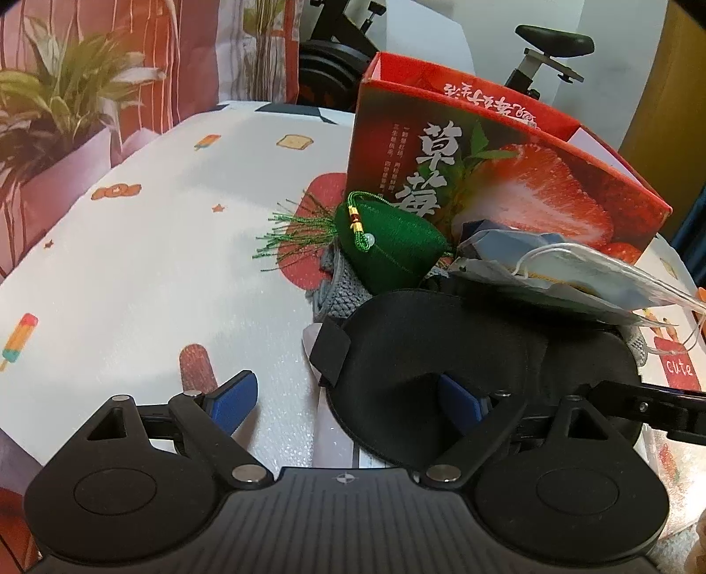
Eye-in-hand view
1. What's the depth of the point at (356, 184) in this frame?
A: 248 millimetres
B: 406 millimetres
A
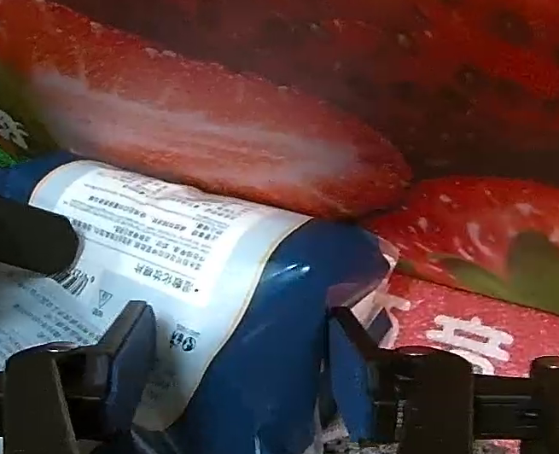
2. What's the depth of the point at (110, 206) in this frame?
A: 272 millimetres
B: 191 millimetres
B
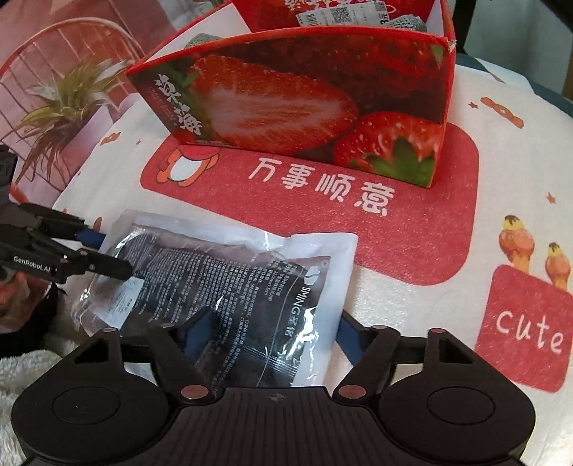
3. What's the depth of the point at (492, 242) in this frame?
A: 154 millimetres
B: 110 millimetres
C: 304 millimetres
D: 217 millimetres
A
